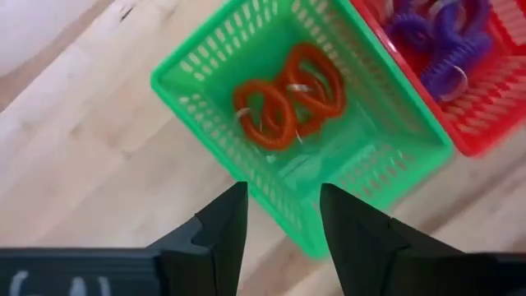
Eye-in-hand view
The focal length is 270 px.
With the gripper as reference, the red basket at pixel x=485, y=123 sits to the right.
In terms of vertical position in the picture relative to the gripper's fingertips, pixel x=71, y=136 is further up.
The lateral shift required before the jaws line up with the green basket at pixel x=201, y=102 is 5.4 centimeters to the left.
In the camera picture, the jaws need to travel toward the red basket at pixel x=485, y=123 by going up.
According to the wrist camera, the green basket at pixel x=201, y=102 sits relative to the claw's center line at 2.4 centimeters up.
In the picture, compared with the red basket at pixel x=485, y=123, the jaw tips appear lower.
